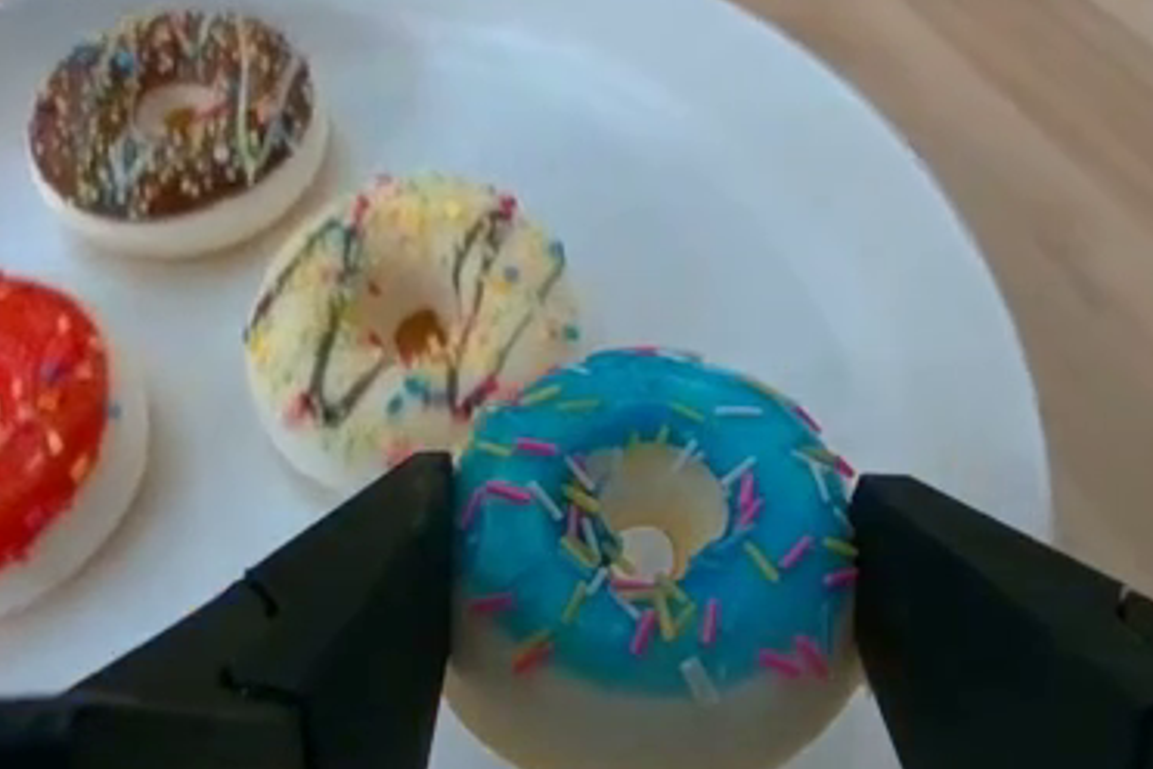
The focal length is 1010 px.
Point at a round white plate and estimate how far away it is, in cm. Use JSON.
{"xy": [531, 66], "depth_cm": 17.4}
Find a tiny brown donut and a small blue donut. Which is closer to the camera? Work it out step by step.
Tiny brown donut: at (178, 116), depth ~ 16.3 cm
Small blue donut: at (695, 634), depth ~ 9.3 cm
Compare the depths: 9.3 < 16.3
Closer: small blue donut
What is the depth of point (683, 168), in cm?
16.1
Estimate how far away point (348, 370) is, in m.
0.133
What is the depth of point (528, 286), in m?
0.139
